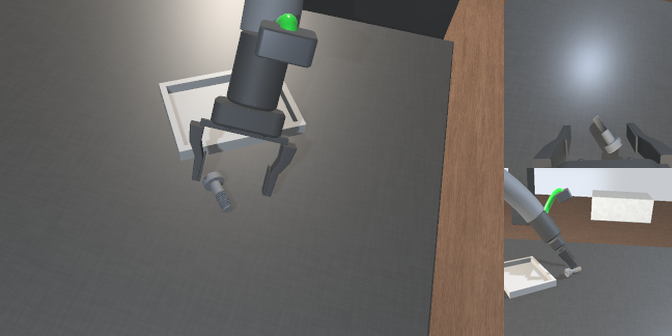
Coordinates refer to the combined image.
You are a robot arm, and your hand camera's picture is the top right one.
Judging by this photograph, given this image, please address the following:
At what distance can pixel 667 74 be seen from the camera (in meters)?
0.242

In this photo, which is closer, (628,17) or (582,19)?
(582,19)

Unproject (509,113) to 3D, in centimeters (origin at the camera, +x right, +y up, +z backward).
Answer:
(-10.5, -4.0, -16.9)

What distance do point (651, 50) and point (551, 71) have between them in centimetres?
20.2

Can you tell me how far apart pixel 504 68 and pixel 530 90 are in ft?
0.190

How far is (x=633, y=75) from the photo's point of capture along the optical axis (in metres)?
0.230

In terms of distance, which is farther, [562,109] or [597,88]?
[597,88]

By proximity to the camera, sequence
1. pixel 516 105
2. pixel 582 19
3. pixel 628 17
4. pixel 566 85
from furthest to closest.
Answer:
pixel 628 17 → pixel 582 19 → pixel 566 85 → pixel 516 105

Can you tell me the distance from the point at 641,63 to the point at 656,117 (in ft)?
0.327

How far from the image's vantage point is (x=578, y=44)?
0.795ft

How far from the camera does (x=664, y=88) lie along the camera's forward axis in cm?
22.7

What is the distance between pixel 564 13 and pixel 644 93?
0.755 ft

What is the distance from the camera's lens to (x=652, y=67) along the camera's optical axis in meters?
0.245

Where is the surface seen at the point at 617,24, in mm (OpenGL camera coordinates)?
(65, 132, -287)

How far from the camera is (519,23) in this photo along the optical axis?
245mm

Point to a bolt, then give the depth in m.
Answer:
[608,136], 0.159 m

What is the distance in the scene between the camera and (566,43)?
9.45 inches

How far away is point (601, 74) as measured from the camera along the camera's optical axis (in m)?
0.220
